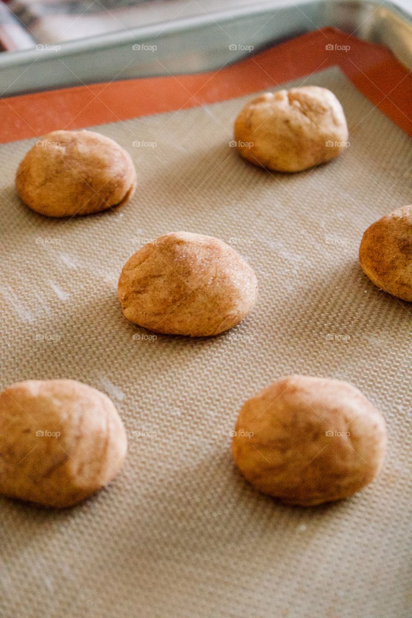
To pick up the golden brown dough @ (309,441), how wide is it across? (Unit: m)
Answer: About 0.054m.
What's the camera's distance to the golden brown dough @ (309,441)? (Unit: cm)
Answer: About 32.9cm.
